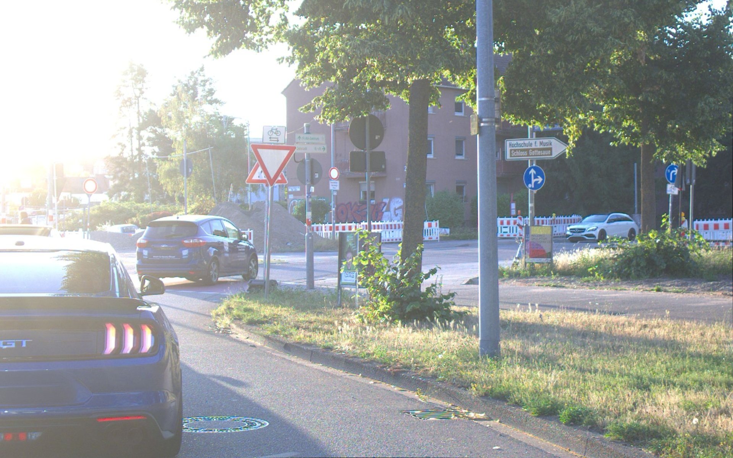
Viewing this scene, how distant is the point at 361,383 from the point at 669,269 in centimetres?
1662

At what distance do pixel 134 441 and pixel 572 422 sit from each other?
3100 mm

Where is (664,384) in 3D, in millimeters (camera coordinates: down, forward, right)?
(1261, 10385, 2380)

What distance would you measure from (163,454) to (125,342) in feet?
3.07

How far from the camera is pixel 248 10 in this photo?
18.2 meters

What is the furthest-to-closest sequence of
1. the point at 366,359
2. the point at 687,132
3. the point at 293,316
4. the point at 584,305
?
the point at 687,132, the point at 584,305, the point at 293,316, the point at 366,359

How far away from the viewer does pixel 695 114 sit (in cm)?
2705

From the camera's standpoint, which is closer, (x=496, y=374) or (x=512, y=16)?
(x=496, y=374)

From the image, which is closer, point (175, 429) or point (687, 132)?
point (175, 429)

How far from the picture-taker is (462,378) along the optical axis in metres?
11.1

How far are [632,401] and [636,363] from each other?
244 cm

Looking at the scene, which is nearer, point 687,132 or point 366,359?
point 366,359

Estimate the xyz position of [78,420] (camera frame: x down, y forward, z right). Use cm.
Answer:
(102, 686, -150)

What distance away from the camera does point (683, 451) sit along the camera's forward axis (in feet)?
25.2

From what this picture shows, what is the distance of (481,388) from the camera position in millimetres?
10637

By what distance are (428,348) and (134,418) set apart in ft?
22.4

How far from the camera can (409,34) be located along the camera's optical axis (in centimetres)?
1483

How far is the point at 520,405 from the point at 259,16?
33.6 feet

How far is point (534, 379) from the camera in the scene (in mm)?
10786

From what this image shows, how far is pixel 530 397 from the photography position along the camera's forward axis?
9.73 m

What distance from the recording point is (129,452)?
280 inches

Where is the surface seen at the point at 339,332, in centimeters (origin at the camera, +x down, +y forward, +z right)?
(131, 1588, -30)

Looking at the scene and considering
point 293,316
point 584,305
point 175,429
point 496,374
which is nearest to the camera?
point 175,429
